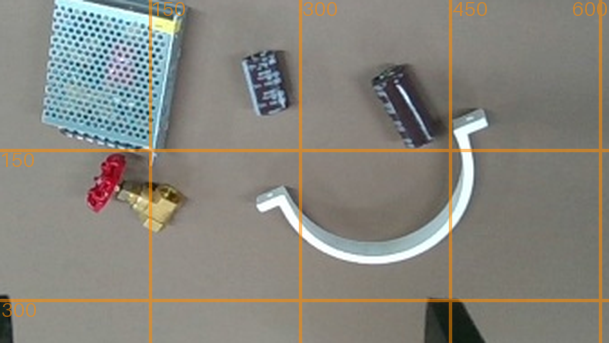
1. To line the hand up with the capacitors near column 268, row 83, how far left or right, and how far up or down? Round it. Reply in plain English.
Move the gripper 1 cm to the right and 2 cm up.
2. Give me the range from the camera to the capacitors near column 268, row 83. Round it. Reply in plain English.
Somewhere near 56 cm.
